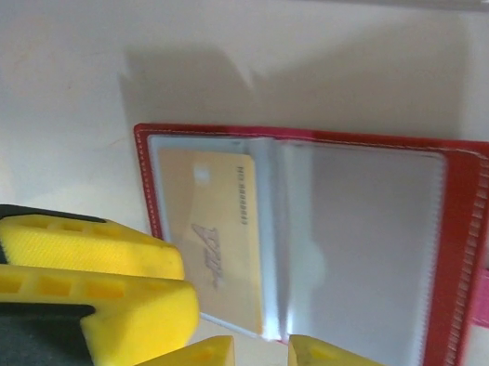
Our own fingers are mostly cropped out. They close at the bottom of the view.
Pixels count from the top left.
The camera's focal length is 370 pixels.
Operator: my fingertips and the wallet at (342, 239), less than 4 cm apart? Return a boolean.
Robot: false
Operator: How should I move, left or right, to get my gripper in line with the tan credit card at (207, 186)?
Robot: Left.
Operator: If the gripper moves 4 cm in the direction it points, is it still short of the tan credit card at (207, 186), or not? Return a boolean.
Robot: true
